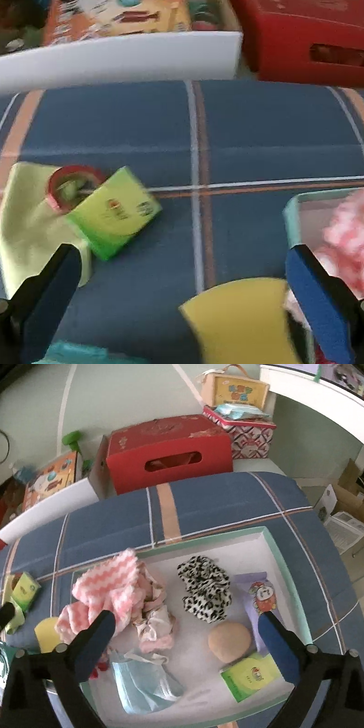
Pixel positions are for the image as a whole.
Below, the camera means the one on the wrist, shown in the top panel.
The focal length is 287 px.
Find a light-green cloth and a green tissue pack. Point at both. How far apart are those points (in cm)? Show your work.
Light-green cloth: at (25, 224), depth ≈ 22.8 cm
Green tissue pack: at (113, 219), depth ≈ 21.6 cm
Difference in the image plane ≈ 8.9 cm
Depth difference = 22.8 - 21.6 = 1.2 cm
Distance = √(difference in the image plane² + depth difference²) = √(8.9² + 1.2²) = 9.0 cm
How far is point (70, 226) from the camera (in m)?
0.236
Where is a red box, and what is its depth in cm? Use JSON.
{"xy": [313, 28], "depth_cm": 38.5}
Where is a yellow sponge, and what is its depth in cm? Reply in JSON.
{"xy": [248, 340], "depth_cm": 15.0}
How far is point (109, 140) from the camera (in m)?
0.290
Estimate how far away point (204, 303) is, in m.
0.175
